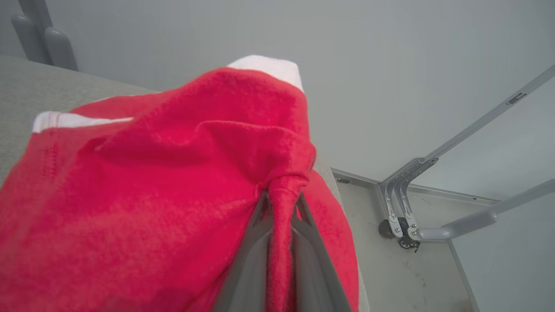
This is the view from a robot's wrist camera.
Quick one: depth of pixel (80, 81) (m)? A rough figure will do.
0.22 m

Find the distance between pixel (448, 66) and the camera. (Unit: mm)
470 mm

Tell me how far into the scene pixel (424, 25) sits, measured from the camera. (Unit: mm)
406 mm

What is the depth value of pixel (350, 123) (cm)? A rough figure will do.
60 cm

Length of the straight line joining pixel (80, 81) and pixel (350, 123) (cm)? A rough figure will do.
56 cm

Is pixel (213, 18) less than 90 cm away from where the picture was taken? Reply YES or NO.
YES

